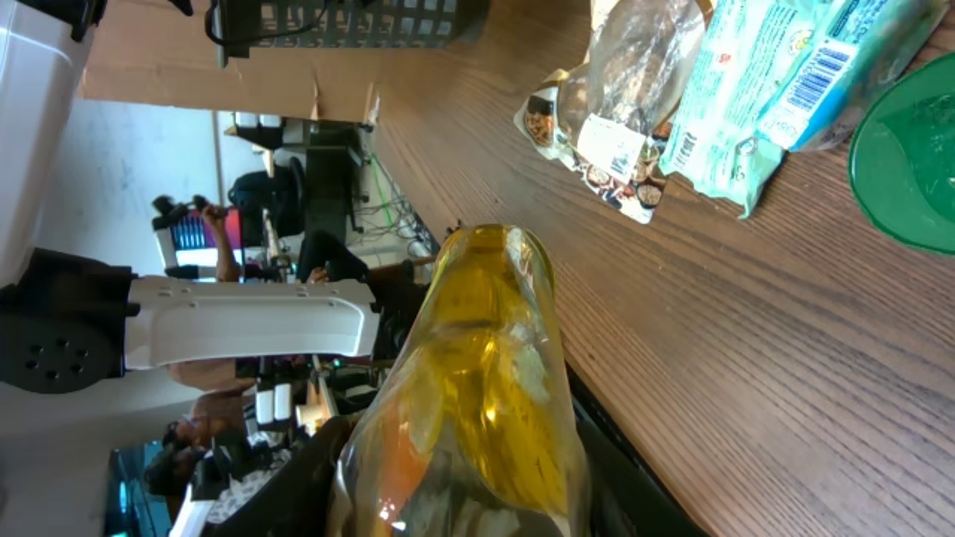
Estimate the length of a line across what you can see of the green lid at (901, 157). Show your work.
Actual size ≈ 5.5 cm
Endpoints: (901, 78), (901, 242)
Size in pixels = 242 - 78 = 164 px
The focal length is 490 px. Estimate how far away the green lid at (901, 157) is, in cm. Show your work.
Distance = focal length · actual size / size in pixels = 490 · 5.5 / 164 = 16.4 cm
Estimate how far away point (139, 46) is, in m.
0.732
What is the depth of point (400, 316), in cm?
46.2
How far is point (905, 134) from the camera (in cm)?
16.2
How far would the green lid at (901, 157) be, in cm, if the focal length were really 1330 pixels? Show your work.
Distance = focal length · actual size / size in pixels = 1330 · 5.5 / 164 = 44.6 cm
